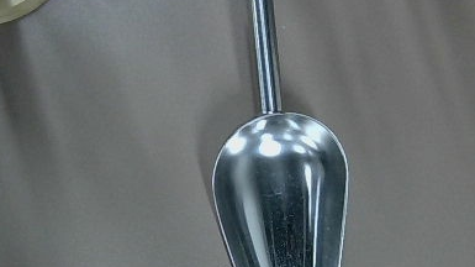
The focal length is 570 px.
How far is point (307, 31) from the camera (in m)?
0.441
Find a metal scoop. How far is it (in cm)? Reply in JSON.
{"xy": [279, 173], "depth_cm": 40.4}
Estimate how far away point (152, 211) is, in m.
0.426
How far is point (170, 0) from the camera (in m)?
0.430
